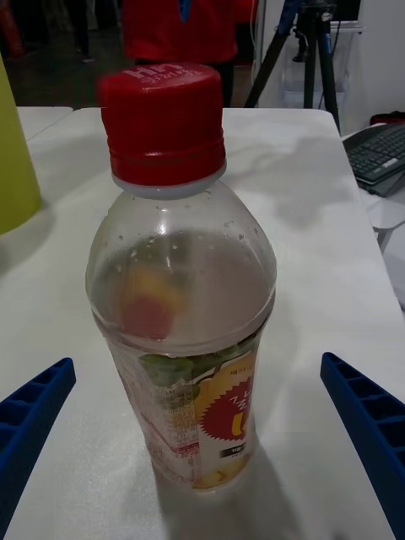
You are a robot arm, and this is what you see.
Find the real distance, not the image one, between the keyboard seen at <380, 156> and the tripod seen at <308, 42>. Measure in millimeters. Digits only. 543
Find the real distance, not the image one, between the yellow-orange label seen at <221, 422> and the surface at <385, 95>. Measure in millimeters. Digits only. 2531
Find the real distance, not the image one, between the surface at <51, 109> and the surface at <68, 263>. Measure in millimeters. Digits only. 639
